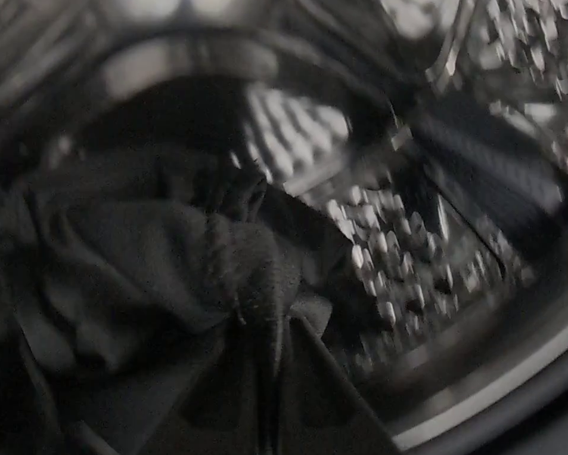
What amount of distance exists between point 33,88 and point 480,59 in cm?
35.2

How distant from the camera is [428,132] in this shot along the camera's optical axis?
253mm

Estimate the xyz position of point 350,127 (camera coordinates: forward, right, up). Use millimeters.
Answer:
(267, 61, 88)

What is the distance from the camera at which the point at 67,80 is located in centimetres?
15.2

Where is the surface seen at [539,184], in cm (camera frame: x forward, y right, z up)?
(15.8, 15.6, 1.7)

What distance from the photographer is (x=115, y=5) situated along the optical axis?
0.124m

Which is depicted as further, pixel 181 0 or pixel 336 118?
pixel 336 118

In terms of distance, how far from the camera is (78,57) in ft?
0.468

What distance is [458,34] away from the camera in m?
0.221

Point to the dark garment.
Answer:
(142,273)

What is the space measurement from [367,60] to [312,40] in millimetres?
54

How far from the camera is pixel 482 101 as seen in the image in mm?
223

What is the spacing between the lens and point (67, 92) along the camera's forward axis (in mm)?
157

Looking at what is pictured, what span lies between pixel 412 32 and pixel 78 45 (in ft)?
0.817

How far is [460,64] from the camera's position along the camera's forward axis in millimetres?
239

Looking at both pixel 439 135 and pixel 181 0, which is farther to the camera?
pixel 439 135

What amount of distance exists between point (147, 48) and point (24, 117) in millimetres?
101

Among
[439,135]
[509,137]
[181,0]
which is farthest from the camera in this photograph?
[439,135]
